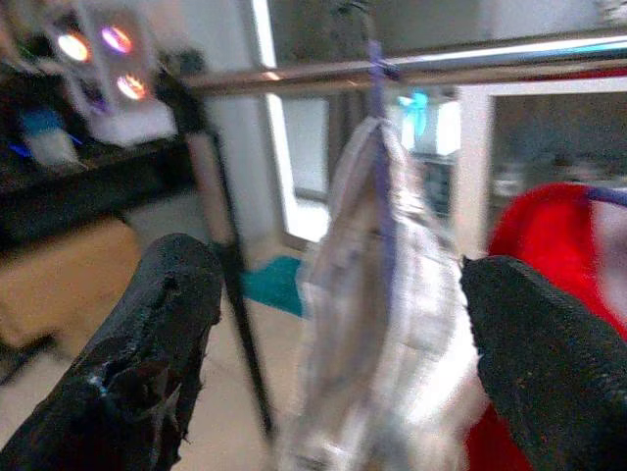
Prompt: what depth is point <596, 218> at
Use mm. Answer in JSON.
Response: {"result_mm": 213}

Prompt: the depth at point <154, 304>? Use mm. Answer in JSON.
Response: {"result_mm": 70}

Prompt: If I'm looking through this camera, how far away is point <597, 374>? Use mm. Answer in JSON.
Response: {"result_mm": 60}

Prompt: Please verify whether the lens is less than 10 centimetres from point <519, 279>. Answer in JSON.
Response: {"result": true}

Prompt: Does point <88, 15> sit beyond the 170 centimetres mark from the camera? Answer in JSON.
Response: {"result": false}

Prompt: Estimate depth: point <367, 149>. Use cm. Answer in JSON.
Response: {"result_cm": 26.9}

